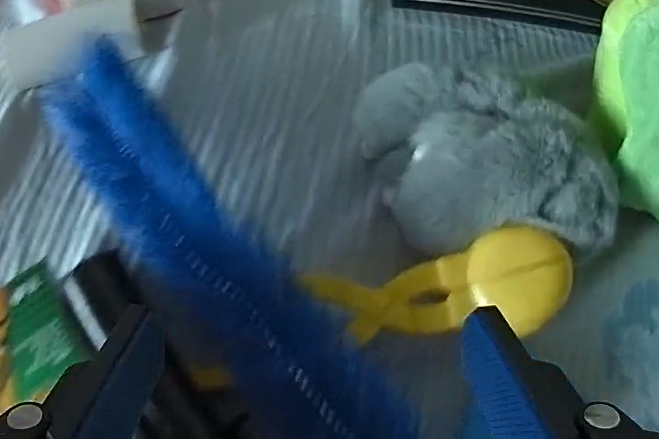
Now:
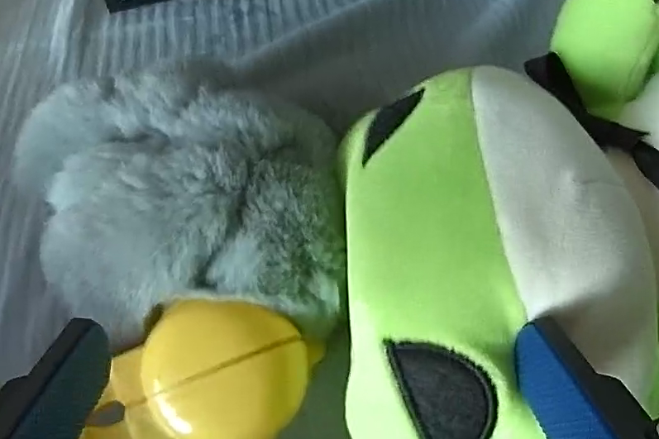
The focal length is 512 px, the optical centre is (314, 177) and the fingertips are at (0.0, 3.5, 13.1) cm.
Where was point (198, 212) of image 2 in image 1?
[551, 164]
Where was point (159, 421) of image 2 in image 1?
[471, 303]
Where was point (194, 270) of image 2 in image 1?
[542, 200]
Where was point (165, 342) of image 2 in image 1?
[492, 248]
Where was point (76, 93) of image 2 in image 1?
[430, 70]
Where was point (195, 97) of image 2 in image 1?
[525, 95]
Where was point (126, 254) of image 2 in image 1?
[503, 182]
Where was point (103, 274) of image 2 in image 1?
[475, 195]
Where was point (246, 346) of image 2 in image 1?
[547, 257]
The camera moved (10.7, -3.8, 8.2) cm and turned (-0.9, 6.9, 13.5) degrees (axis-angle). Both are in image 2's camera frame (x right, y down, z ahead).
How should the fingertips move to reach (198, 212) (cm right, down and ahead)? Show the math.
Same point in image 1: (551, 164)
Lens distortion: too large to triangulate
Depth ≈ 14.9 cm
Right of the camera = (x - centre x) * depth / focal length = (198 - 314) * 14.9 / 512 = -3.4 cm
Down from the camera = (y - centre y) * depth / focal length = (212 - 177) * 14.9 / 512 = 1.0 cm
From the fingertips = (right, down, depth) - fingertips = (-3.4, 1.0, 14.9) - (0.0, 3.5, 13.1) = (-3.4, -2.5, 1.8) cm
Would closing now pinch that exact spot? no
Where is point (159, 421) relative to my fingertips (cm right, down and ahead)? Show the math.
Same point in image 1: (471, 303)
Lens distortion: too large to triangulate
Depth ≈ 14.1 cm
Right of the camera ≈ -4.8 cm
Down from the camera ≈ 7.6 cm
From the fingertips = (right, down, depth) - fingertips = (-4.8, 7.6, 14.1) - (0.0, 3.5, 13.1) = (-4.8, 4.1, 1.0) cm
Would closing now pinch that exact spot? no
